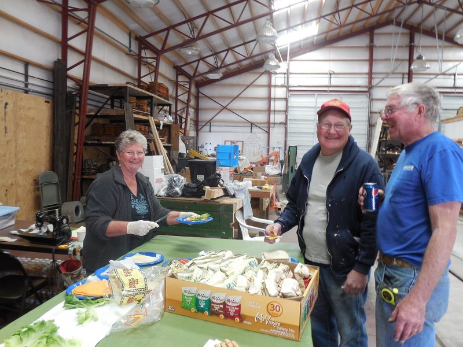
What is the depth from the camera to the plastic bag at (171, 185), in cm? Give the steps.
Edges: (157, 194), (185, 179)
Physical size across the view ≈ 39.0 cm
Size in pixels = √((185 - 157)² + (194 - 179)²) = 32 px
Focal length ≈ 320 px
Depth = focal length × physical size / size in pixels = 320 × 39.0 / 32 = 390.0 cm
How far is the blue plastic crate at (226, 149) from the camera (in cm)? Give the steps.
Edges: (216, 148), (239, 148)
Physical size across the view ≈ 34.6 cm
Size in pixels = 239 - 216 = 23 px
Depth = focal length × physical size / size in pixels = 320 × 34.6 / 23 = 481.4 cm
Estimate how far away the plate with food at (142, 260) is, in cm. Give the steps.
Edges: (120, 259), (164, 257)
Physical size across the view ≈ 25.0 cm
Size in pixels = √((164 - 120)² + (259 - 257)²) = 44 px
Depth = focal length × physical size / size in pixels = 320 × 25.0 / 44 = 181.8 cm
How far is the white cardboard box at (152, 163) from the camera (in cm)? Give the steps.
Edges: (141, 166), (164, 165)
Physical size across the view ≈ 26.4 cm
Size in pixels = √((164 - 141)² + (166 - 165)²) = 23 px
Depth = focal length × physical size / size in pixels = 320 × 26.4 / 23 = 367.3 cm
